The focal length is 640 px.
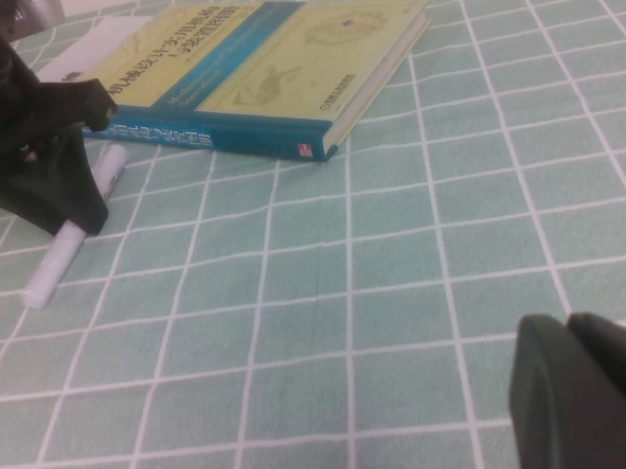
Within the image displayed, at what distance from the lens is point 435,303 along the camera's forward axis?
0.29 m

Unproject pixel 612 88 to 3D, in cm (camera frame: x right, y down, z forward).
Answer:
(17.8, -8.7, 38.7)

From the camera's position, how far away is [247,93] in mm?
446

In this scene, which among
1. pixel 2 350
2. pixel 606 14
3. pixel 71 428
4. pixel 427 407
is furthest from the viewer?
pixel 606 14

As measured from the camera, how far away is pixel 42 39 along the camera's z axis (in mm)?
694

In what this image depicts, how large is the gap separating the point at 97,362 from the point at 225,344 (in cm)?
6.6

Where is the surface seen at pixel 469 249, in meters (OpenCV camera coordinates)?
(0.077, 0.007, 0.315)

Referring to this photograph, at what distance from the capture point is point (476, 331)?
276 mm

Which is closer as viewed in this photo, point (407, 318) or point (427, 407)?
point (427, 407)

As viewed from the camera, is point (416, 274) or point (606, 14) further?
point (606, 14)

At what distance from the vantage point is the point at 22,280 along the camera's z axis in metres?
0.38

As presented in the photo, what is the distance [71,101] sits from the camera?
1.162 feet

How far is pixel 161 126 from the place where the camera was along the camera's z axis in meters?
0.45

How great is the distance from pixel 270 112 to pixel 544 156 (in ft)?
0.56

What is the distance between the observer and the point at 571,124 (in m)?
0.37

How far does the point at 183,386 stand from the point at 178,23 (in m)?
0.39

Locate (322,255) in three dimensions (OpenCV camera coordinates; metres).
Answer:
(0.005, 0.011, 0.337)

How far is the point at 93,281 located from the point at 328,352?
15.6 cm

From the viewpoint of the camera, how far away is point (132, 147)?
471 millimetres

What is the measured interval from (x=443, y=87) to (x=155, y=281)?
22.9cm

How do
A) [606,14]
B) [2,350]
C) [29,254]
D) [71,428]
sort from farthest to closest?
[606,14]
[29,254]
[2,350]
[71,428]

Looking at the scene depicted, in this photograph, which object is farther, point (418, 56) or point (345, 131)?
point (418, 56)

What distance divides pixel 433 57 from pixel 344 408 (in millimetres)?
294
